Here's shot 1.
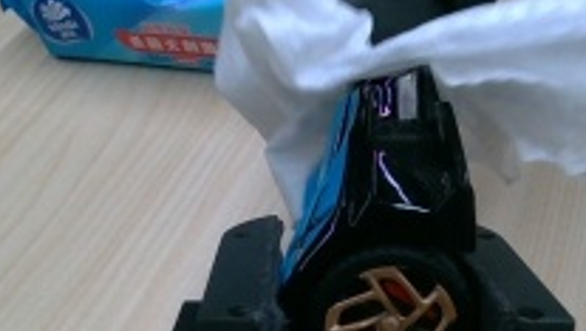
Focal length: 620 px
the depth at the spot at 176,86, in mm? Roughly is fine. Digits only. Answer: 320
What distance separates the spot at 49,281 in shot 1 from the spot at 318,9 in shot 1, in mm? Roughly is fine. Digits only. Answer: 188
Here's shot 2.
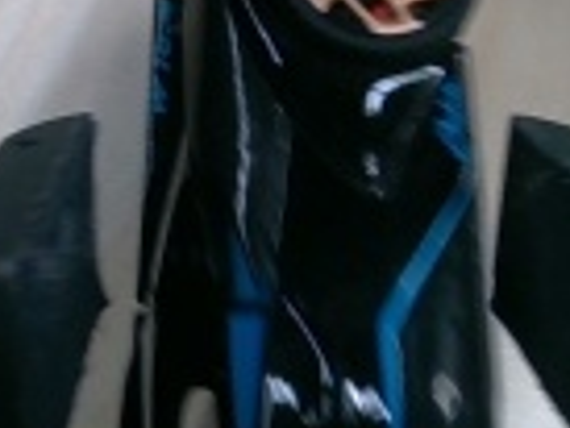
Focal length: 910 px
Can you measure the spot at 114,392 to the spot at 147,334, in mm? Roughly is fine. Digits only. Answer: 47
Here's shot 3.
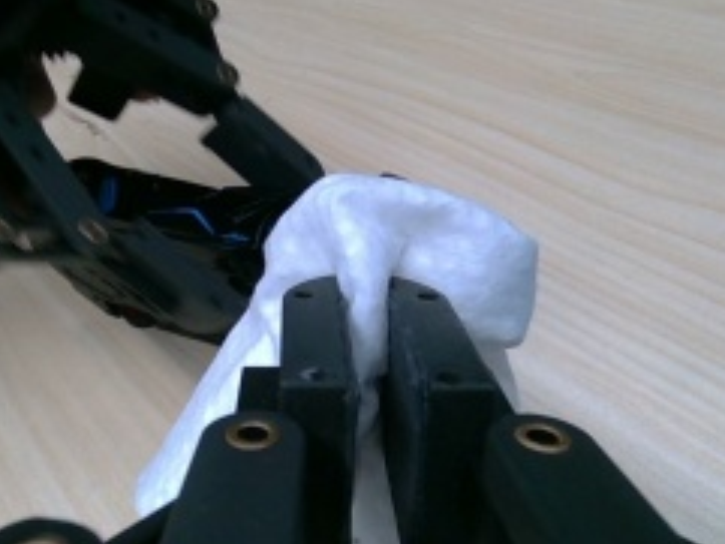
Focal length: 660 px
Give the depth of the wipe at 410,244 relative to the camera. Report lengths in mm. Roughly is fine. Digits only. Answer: 115
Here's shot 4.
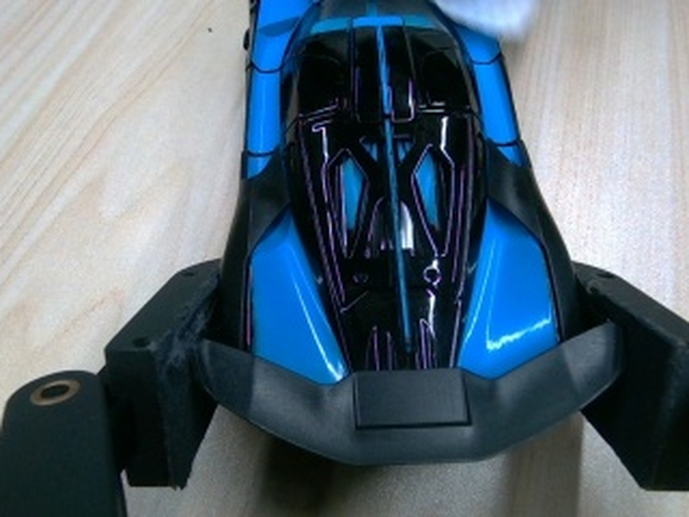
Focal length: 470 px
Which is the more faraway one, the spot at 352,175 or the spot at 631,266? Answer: spot at 631,266
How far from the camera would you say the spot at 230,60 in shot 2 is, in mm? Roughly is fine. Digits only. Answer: 82
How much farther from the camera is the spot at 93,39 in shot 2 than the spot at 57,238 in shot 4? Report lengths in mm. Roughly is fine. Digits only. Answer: 33
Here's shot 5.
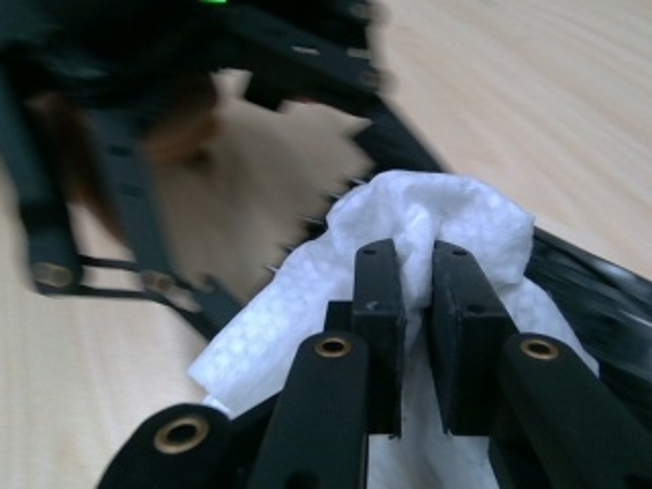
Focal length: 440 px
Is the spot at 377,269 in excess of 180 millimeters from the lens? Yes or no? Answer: No
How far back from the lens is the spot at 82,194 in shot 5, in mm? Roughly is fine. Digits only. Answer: 130
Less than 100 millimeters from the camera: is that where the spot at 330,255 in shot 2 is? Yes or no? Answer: Yes
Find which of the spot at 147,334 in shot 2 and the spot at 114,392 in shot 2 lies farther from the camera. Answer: spot at 114,392 in shot 2
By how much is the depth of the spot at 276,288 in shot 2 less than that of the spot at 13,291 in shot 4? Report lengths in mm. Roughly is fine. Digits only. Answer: 39
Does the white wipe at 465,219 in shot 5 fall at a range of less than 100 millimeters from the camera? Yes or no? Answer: Yes
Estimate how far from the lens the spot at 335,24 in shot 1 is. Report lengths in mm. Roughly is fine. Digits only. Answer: 109
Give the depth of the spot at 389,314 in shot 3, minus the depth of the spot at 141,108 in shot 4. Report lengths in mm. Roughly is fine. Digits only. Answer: -46
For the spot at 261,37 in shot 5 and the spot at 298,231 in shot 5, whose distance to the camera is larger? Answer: spot at 298,231 in shot 5
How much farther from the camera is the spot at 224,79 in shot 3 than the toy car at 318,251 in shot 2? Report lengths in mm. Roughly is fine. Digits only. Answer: 114
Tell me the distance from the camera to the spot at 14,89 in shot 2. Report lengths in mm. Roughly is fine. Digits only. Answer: 154
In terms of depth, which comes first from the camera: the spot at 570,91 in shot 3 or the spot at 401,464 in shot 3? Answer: spot at 401,464 in shot 3
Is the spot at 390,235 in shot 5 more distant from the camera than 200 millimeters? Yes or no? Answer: No
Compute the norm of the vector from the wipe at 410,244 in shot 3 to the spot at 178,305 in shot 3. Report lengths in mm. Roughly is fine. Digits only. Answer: 82
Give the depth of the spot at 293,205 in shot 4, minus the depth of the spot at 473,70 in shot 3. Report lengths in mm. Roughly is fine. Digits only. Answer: -238
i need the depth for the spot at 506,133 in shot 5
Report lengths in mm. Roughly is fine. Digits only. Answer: 196
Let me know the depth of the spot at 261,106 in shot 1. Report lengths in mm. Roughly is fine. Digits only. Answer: 123
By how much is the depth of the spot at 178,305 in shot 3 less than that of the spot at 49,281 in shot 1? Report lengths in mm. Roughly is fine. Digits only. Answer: 75
